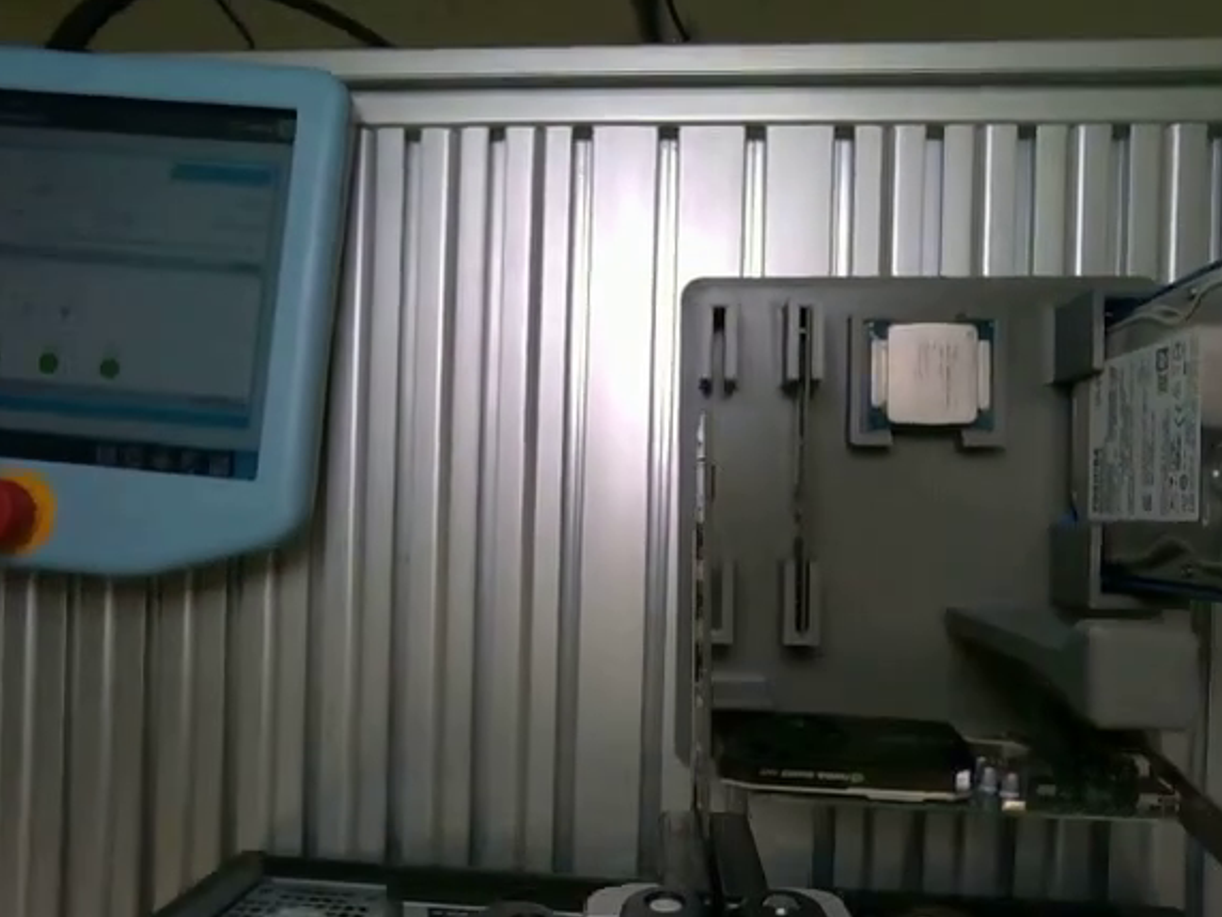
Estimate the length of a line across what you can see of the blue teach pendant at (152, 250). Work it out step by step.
Real span ≈ 22.6 cm
Edges: (152, 58), (152, 571)
Span in pixels = 571 - 58 = 513 px
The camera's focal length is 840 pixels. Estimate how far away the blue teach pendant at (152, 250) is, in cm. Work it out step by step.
Distance = focal length * real span / span in pixels = 840 * 22.6 / 513 = 37.0 cm
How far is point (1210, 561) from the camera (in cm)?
25.8
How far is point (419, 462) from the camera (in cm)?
38.8
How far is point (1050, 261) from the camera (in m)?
0.370
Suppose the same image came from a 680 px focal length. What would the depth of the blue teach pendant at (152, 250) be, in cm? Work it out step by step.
Distance = focal length * real span / span in pixels = 680 * 22.6 / 513 = 30.0 cm
